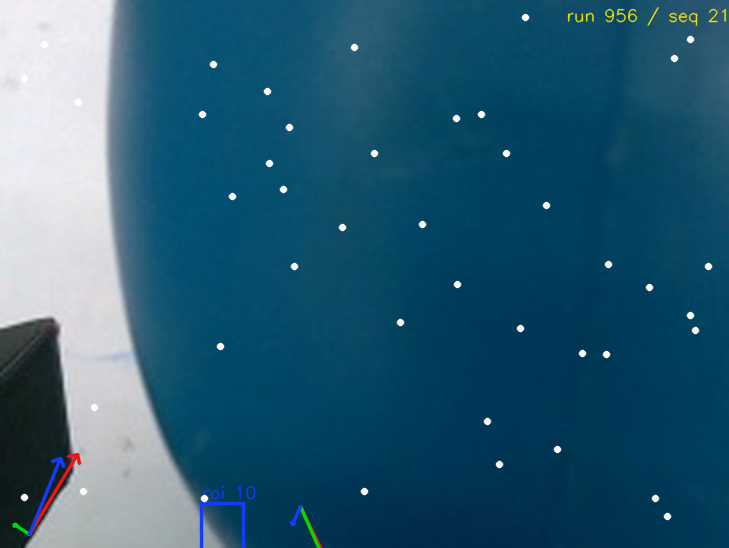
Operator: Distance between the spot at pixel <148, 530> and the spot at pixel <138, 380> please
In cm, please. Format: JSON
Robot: {"answer_cm": 4.5}
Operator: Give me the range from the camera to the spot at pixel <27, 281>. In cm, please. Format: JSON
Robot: {"answer_cm": 21.7}
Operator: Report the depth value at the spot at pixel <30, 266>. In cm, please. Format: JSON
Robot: {"answer_cm": 22.1}
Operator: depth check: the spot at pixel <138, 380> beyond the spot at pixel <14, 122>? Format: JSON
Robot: {"answer": false}
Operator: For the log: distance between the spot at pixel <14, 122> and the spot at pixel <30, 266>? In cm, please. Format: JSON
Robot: {"answer_cm": 7.2}
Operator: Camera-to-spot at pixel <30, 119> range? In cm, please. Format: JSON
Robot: {"answer_cm": 26.1}
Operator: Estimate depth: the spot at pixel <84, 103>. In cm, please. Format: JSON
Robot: {"answer_cm": 26.8}
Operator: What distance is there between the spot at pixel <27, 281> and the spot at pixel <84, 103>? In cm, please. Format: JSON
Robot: {"answer_cm": 8.6}
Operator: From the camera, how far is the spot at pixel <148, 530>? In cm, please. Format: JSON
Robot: {"answer_cm": 17.3}
